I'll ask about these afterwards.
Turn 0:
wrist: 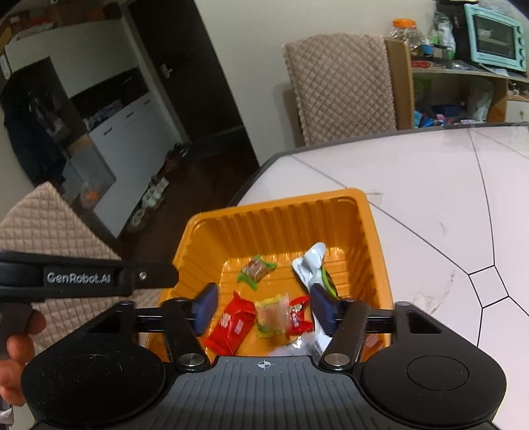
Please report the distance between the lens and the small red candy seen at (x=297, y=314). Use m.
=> 0.23 m
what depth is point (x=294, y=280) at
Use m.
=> 0.28 m
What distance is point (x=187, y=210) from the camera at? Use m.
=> 1.87 m
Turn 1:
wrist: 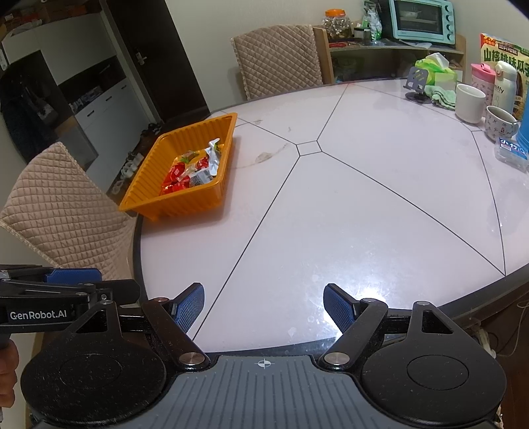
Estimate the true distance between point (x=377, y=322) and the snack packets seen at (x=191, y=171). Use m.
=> 0.50 m
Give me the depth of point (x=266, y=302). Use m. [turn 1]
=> 0.30 m
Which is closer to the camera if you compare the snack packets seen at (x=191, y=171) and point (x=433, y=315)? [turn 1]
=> Point (x=433, y=315)
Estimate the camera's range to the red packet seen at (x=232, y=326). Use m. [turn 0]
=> 0.23 m
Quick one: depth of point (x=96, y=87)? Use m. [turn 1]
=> 1.97 m
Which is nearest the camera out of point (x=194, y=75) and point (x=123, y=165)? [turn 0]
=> Point (x=123, y=165)
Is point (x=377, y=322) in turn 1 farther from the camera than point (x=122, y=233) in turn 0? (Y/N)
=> N
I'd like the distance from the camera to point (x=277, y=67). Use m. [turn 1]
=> 1.13 m
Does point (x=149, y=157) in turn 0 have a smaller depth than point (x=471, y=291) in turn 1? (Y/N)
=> N
